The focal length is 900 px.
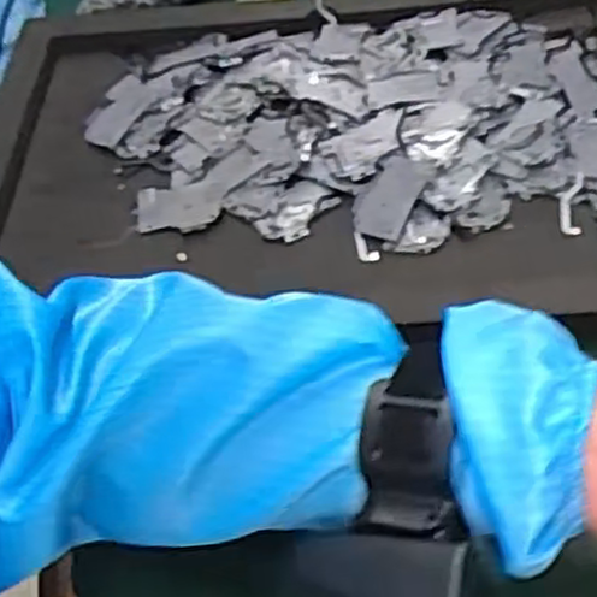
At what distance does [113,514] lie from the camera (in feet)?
1.24

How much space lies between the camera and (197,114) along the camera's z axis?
0.56 metres

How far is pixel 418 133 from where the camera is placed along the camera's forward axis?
50.9 cm

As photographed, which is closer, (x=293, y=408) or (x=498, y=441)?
(x=498, y=441)

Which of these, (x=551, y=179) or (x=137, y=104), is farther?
(x=137, y=104)

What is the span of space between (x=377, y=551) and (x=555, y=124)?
290 mm

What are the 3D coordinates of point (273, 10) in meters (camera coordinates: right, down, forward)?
(-0.016, -0.195, 0.605)

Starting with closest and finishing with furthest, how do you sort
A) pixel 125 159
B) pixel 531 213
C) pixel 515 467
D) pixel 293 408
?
pixel 515 467
pixel 293 408
pixel 531 213
pixel 125 159

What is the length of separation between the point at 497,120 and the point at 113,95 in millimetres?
247

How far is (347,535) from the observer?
331 mm

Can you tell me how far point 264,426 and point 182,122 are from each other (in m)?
0.28

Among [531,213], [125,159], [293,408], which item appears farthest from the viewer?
[125,159]

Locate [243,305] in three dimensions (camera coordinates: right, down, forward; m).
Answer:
(-0.020, 0.002, 0.340)

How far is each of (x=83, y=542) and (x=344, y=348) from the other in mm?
154

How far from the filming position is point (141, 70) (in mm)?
600

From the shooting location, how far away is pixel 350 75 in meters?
0.55

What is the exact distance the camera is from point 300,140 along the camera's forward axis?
530mm

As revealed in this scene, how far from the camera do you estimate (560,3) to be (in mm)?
567

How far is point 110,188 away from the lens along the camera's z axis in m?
0.55

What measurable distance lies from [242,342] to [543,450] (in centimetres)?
11.3

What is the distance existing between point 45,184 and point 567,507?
1.230ft

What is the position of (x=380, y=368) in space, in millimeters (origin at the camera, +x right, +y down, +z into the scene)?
(31, 26, 339)

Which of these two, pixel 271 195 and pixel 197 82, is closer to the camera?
pixel 271 195
